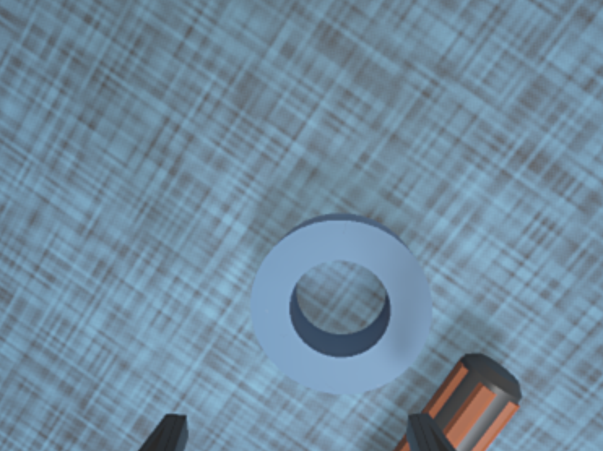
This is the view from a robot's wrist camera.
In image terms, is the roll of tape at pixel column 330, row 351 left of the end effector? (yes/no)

no

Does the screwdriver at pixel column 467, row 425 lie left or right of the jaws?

right

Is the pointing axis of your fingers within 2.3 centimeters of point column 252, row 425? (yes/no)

no

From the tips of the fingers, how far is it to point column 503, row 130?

11.2 centimeters

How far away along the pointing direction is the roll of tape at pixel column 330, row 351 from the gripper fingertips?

2.5 centimeters

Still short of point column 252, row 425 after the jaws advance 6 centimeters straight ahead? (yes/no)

no

